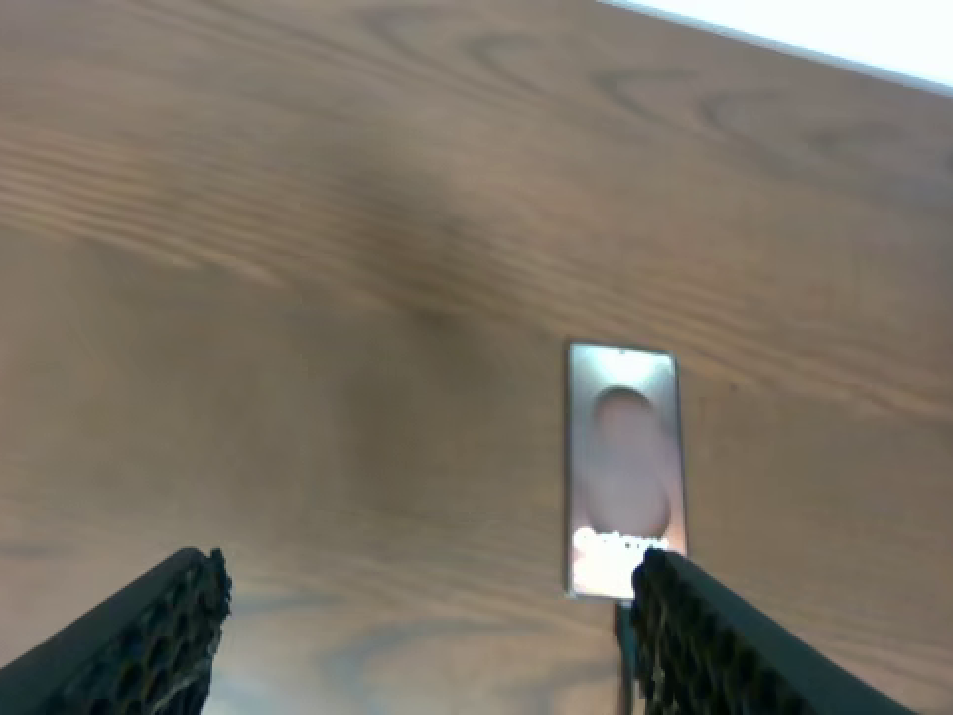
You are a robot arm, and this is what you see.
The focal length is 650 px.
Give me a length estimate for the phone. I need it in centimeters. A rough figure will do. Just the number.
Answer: 16
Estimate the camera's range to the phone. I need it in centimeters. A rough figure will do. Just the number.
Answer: 42
